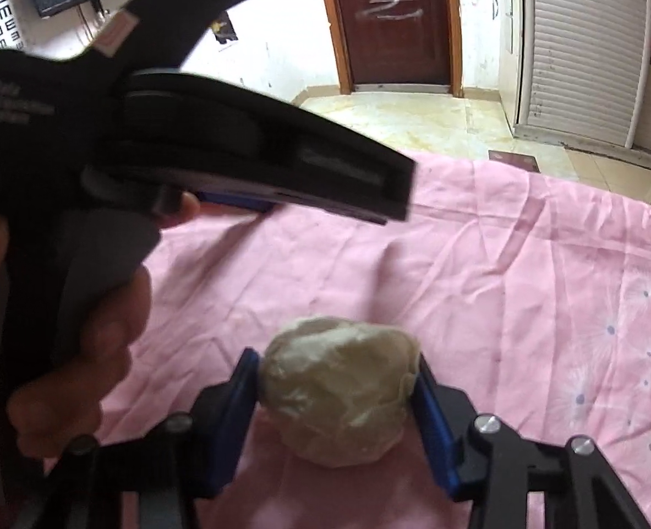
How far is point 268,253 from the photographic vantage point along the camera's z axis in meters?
0.183

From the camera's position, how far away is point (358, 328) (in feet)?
0.354

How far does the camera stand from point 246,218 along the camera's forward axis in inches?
8.22

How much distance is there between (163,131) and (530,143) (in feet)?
6.596

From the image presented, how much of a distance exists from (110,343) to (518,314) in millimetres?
152

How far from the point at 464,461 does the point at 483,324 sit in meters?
0.076

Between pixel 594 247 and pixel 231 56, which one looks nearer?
pixel 594 247

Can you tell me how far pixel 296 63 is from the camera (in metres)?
2.220

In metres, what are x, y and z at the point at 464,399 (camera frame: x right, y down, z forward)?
(0.041, 0.039, 0.088)

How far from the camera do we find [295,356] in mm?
103

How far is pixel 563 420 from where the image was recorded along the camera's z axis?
95 millimetres

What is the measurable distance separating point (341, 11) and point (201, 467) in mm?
2611

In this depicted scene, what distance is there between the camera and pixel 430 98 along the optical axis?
6.886ft

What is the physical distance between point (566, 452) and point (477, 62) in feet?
8.253

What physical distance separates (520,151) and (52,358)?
194.1cm

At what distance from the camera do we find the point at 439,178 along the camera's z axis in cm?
19.1

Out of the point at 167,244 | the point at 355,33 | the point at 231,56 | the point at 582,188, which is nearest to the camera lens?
the point at 582,188

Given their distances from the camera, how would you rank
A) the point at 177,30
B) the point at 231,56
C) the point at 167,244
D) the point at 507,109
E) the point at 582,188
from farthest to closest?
the point at 507,109
the point at 231,56
the point at 167,244
the point at 582,188
the point at 177,30

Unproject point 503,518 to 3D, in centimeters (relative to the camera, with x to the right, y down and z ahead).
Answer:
(3.4, 4.8, 4.4)

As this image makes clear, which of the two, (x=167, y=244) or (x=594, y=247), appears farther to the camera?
(x=167, y=244)

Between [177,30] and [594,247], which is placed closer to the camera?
[177,30]

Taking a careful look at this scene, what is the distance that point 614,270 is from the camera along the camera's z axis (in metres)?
0.129

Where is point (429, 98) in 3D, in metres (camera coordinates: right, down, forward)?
(0.716, -1.162, 2.087)
